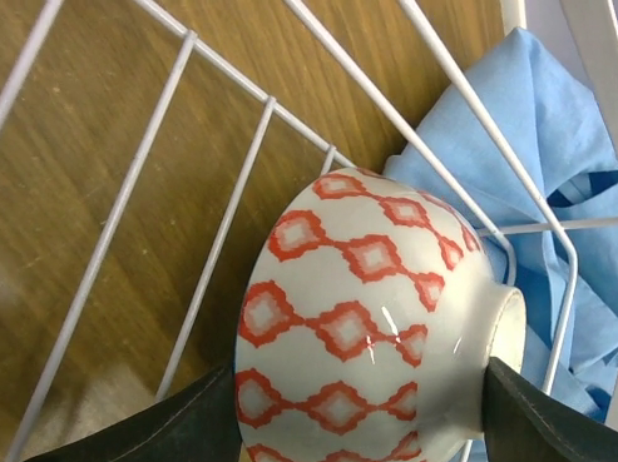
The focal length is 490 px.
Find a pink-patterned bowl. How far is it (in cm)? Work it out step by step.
Location: (376, 316)
Edge pixels: (244, 301), (480, 389)
Size in pixels = √((480 - 244)² + (389 - 301)²) = 252 px
Actual size ≈ 6.6 cm
Depth = focal length · actual size / size in pixels = 490 · 6.6 / 252 = 12.8 cm
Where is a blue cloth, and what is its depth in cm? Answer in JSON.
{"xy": [547, 113], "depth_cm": 22.9}
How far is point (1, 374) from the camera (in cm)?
12.9
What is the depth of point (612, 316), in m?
0.271
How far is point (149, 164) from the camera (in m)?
0.150
